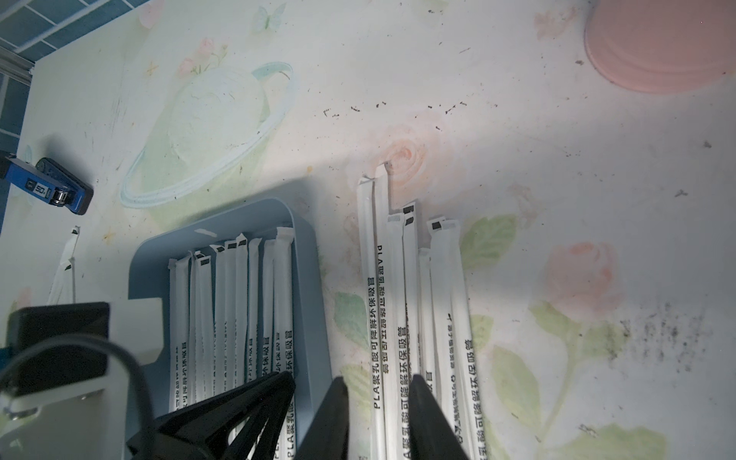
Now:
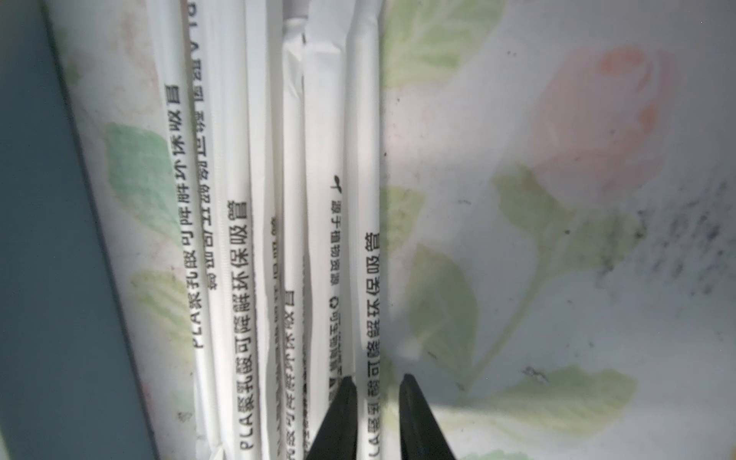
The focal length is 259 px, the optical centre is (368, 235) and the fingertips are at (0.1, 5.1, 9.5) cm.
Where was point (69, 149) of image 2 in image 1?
[319, 304]
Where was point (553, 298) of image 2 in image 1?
[584, 376]
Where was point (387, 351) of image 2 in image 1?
[486, 412]
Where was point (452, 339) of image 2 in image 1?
[525, 404]
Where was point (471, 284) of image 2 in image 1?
[530, 368]
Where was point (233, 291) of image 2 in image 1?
[400, 373]
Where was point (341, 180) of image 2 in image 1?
[451, 315]
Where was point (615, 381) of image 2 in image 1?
[648, 437]
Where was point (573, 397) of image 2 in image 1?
[621, 449]
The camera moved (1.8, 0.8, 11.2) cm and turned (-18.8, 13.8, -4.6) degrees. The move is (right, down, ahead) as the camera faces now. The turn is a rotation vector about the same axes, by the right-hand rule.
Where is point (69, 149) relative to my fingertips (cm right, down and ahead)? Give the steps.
Match in image 1: (319, 304)
Lens distortion: small
With the camera's turn undone = (319, 304) rotated by (18.8, -13.8, 4.6) degrees = (250, 212)
Disparity in x = 250 - 69 = 181 px
Pixels from centre = 250 - 368 = -118 px
Depth = (focal length * move right - pixels from centre * move ahead) / disparity = (259 * 1.8 - (-118) * 11.2) / 181 = (466.2 - (-1321.6)) / 181 = 1787.8 / 181 = 9.9 cm
Right of the camera: about -11.5 cm
Down from the camera: about -3.1 cm
From the fingertips = (right, down, depth) - fingertips = (-11.5, -3.1, 9.9) - (0.1, 5.1, 9.5) = (-11.6, -8.2, 0.4) cm
Is that point where the fingertips would close? no
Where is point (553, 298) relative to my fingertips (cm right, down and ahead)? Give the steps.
Match in image 1: (584, 376)
Lens distortion: small
With the camera's turn undone = (584, 376) rotated by (18.8, -13.8, 4.6) degrees = (473, 279)
Disparity in x = 473 - 553 = -80 px
Pixels from centre = 473 - 368 = 105 px
Depth = (focal length * move right - pixels from centre * move ahead) / disparity = (259 * 1.8 - 105 * 11.2) / (-80) = (466.2 - 1176) / (-80) = -709.8 / (-80) = 8.9 cm
Right of the camera: about 6.4 cm
Down from the camera: about 2.0 cm
From the fingertips = (right, down, depth) - fingertips = (6.4, 2.0, 8.9) - (0.1, 5.1, 9.5) = (6.3, -3.1, -0.6) cm
Is that point where the fingertips would close? no
